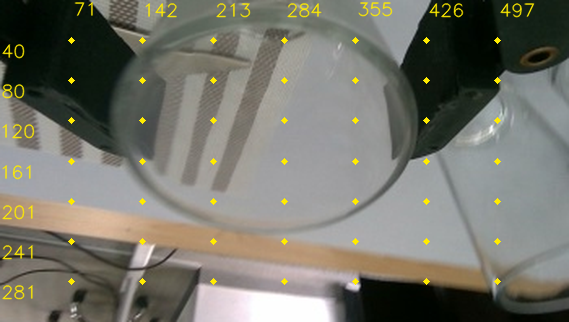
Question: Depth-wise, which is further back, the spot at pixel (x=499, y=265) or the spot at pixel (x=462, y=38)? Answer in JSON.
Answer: {"estimate": "spot at pixel (x=499, y=265)"}

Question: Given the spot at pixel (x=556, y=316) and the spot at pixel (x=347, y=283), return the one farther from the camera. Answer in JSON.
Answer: {"estimate": "spot at pixel (x=347, y=283)"}

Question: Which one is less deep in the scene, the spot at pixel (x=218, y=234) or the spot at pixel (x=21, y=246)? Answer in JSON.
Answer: {"estimate": "spot at pixel (x=218, y=234)"}

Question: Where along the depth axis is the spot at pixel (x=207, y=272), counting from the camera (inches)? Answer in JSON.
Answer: {"estimate_in": 66.5}

